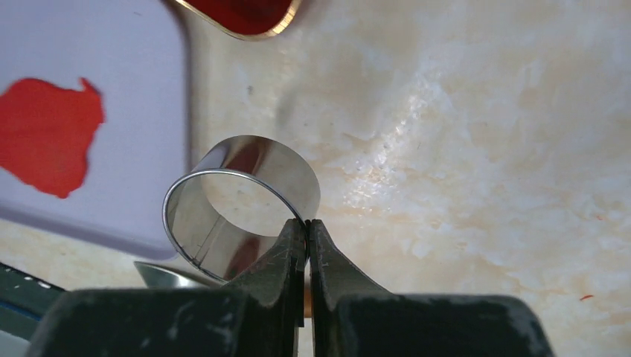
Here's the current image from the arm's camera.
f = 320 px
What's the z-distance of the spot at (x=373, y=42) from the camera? About 19.6 cm.
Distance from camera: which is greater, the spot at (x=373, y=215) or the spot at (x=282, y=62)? The spot at (x=373, y=215).
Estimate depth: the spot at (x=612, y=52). About 17.9 cm.
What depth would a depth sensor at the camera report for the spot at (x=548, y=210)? About 22.6 cm.
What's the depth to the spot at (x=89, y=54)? About 22.6 cm.
